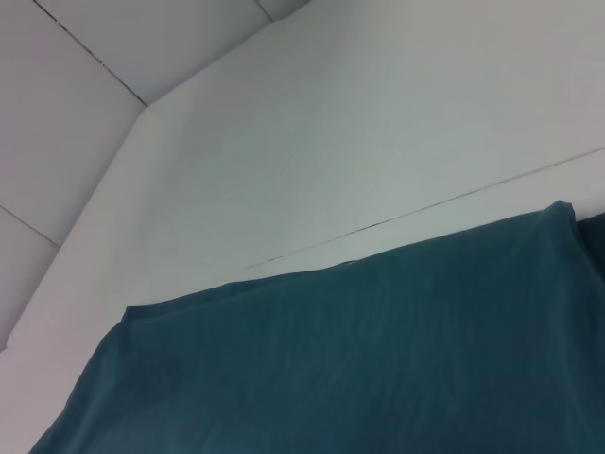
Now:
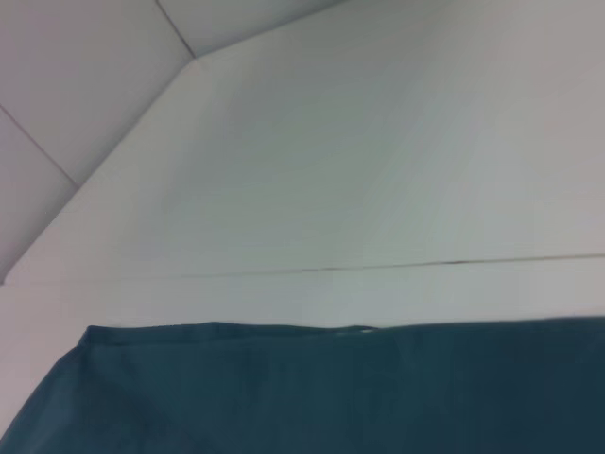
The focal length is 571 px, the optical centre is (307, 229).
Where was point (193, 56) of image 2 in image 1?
[145, 105]
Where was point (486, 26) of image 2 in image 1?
[380, 22]
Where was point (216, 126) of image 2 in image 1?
[170, 163]
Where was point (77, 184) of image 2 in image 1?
[59, 245]
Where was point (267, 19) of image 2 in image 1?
[202, 57]
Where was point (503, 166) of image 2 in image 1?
[400, 138]
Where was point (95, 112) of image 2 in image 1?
[61, 175]
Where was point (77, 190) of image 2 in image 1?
[60, 250]
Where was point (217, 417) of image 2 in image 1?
[196, 404]
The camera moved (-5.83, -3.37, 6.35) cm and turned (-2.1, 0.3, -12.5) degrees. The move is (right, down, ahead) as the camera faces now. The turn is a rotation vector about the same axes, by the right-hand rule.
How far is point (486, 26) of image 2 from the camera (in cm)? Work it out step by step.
Same point in image 1: (380, 22)
Lens distortion: small
Without the rotation = (380, 22) rotated by (2.1, -0.3, 12.5) degrees = (424, 19)
Shift in x = 424 - 486 = -62 px
Pixels from centre = 424 - 307 = 117 px
Depth = (focal length * move right - pixels from centre * move ahead) / shift = (571 * (-5.83) - 117 * 6.35) / (-62) = (-3328.93 - 742.95) / (-62) = -4071.88 / (-62) = 65.7 cm
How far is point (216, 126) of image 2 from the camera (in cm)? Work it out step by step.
Same point in image 1: (170, 163)
Lens distortion: small
Without the rotation = (170, 163) rotated by (2.1, -0.3, 12.5) degrees = (186, 113)
Shift in x = 186 - 216 = -30 px
Pixels from centre = 186 - 307 = -121 px
Depth = (focal length * move right - pixels from centre * move ahead) / shift = (571 * (-5.83) - (-121) * 6.35) / (-30) = (-3328.93 - (-768.35)) / (-30) = -2560.58 / (-30) = 85.4 cm
